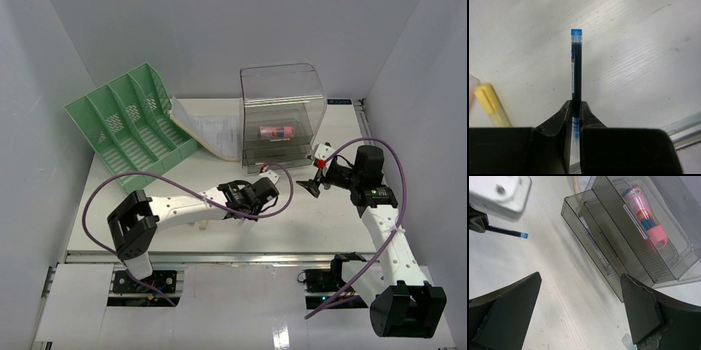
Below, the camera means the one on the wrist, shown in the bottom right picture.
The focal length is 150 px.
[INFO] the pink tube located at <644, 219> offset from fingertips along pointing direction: 157 millimeters
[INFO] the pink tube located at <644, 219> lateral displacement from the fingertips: 114 millimeters right
